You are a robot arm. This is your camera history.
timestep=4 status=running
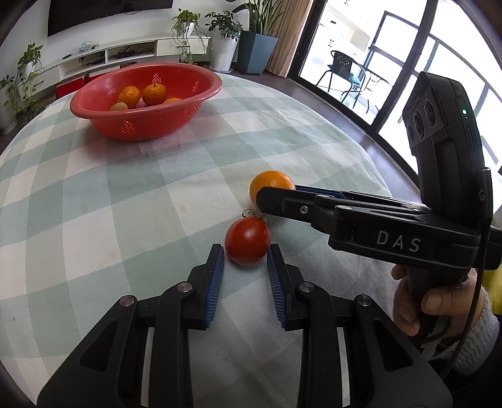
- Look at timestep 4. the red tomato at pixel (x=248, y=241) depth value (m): 0.121
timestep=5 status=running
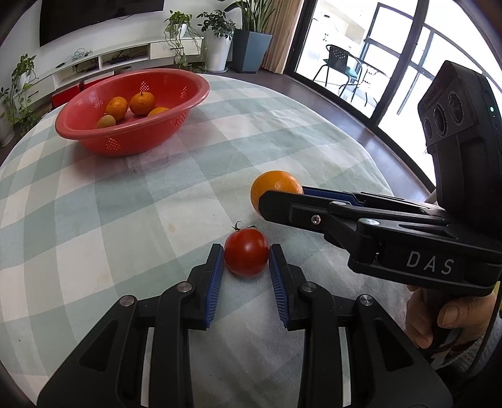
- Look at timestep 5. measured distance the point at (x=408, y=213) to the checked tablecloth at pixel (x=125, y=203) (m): 0.198
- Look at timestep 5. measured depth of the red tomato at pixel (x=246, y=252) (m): 0.116
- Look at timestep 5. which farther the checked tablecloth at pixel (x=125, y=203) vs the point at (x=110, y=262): checked tablecloth at pixel (x=125, y=203)
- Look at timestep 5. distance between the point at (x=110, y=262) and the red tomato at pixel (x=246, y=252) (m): 0.104
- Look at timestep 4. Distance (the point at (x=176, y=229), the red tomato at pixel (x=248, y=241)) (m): 0.059
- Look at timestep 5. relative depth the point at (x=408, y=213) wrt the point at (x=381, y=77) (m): -1.914
